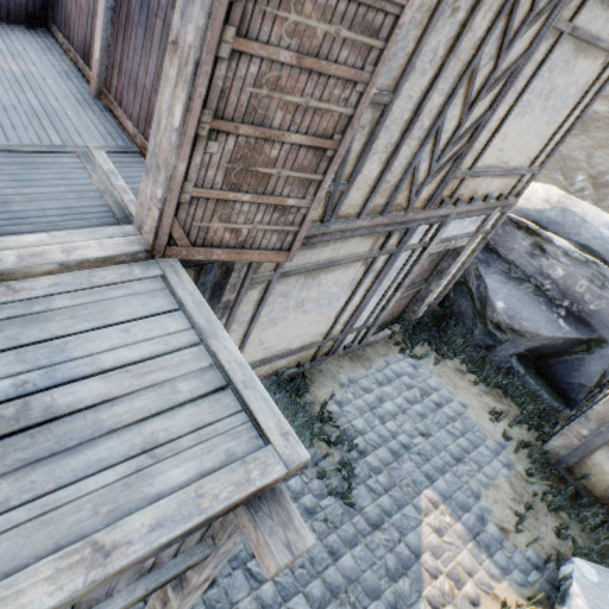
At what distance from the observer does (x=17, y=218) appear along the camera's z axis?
10.4 ft

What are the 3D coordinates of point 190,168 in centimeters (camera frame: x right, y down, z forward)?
(-76, -91, 282)

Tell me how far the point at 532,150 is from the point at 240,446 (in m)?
6.23

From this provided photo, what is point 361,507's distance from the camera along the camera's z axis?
613 centimetres

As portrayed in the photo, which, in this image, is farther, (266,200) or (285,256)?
(285,256)

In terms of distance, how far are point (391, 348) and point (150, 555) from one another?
22.8 feet

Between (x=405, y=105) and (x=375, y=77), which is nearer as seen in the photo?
(x=375, y=77)

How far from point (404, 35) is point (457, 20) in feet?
1.98

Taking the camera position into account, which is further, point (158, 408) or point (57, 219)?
point (57, 219)

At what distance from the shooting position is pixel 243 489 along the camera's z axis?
236 cm

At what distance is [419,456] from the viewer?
711 cm

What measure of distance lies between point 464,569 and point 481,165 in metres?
5.04

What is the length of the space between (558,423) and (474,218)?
413 cm

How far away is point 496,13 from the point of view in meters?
3.85

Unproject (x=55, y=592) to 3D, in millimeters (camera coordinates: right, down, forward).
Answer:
(-971, 1101, 1766)

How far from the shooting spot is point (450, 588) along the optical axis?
5.90m

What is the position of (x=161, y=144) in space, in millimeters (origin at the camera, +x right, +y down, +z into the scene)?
(-973, -1088, 2832)

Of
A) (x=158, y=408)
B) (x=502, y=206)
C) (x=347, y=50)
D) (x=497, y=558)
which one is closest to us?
(x=158, y=408)

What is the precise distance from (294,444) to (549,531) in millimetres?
6129

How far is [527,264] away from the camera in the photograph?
918cm

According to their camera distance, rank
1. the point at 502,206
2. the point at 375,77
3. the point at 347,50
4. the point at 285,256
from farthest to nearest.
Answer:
the point at 502,206 → the point at 285,256 → the point at 375,77 → the point at 347,50

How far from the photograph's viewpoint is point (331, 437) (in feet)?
21.9

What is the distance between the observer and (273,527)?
2.47 meters
